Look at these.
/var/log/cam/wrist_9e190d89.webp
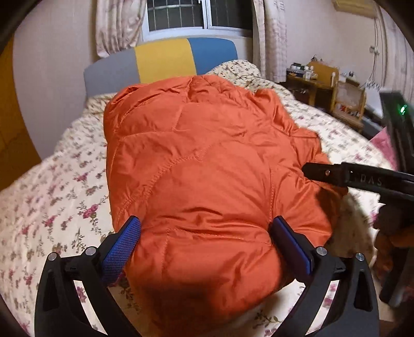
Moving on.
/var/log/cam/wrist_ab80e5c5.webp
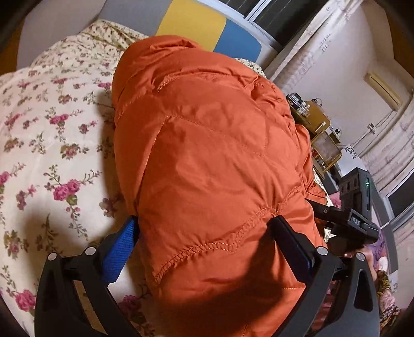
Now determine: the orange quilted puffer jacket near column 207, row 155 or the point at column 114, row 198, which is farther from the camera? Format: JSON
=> {"answer": "point at column 114, row 198"}
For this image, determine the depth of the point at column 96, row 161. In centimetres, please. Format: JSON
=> {"answer_cm": 14.8}
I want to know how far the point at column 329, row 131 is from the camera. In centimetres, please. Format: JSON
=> {"answer_cm": 165.3}
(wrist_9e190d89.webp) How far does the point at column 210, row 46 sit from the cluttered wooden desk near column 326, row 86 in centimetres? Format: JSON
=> {"answer_cm": 130.0}
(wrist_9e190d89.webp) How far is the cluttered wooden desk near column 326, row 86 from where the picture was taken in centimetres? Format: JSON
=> {"answer_cm": 117.1}
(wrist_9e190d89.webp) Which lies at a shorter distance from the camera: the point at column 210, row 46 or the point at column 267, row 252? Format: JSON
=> {"answer": "point at column 267, row 252"}
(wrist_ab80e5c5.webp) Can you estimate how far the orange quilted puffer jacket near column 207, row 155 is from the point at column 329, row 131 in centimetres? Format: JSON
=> {"answer_cm": 234.4}
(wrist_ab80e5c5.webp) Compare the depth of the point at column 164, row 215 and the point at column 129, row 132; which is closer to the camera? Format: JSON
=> {"answer": "point at column 164, row 215"}
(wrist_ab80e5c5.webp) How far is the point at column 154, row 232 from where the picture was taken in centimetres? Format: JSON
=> {"answer_cm": 9.0}
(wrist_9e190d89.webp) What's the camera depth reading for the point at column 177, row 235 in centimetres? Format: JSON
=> {"answer_cm": 9.0}
